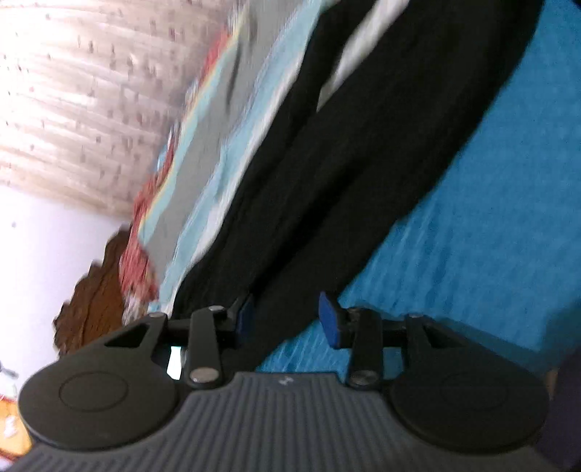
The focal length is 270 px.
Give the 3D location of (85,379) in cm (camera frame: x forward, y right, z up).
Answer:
(4.5, -4.9, -3.4)

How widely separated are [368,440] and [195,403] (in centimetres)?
3.5

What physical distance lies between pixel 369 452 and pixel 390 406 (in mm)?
14

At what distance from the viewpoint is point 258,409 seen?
0.153 feet

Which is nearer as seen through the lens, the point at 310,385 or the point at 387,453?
the point at 387,453

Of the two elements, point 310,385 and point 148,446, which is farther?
point 310,385

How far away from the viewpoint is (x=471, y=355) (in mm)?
57

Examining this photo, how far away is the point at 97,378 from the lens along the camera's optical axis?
0.047m

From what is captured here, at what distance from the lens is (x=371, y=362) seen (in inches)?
2.44

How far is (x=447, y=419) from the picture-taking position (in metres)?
0.038

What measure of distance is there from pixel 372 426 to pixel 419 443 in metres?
0.010

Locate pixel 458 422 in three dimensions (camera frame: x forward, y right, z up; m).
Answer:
(0.036, 0.034, -0.037)

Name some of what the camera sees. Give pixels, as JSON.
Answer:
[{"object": "pants", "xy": [363, 163]}]

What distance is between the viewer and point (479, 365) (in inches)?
2.04

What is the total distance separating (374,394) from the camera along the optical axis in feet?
0.164

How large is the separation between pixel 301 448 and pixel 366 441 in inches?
0.47

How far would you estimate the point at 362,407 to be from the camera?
0.046m

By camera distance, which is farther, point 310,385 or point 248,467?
point 310,385
